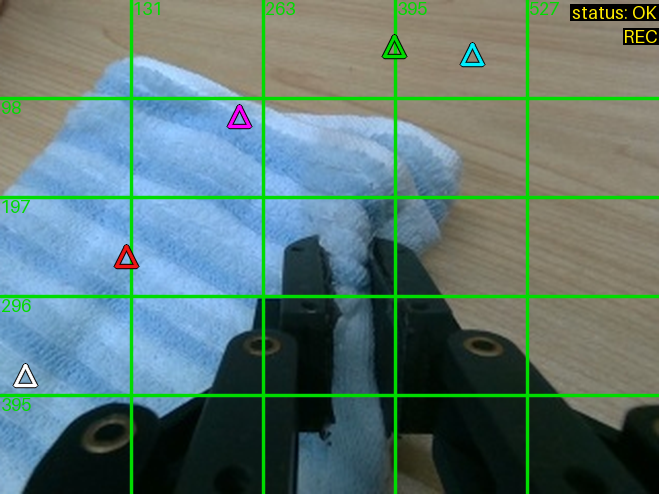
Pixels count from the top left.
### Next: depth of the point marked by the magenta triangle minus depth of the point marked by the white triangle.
21 millimeters.

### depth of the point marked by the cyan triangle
158 millimeters.

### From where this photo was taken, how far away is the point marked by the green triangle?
165 millimeters.

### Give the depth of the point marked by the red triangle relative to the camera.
95 millimeters.

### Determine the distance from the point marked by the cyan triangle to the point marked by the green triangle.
28 millimeters.

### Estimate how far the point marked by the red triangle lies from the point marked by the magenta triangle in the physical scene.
41 millimeters.

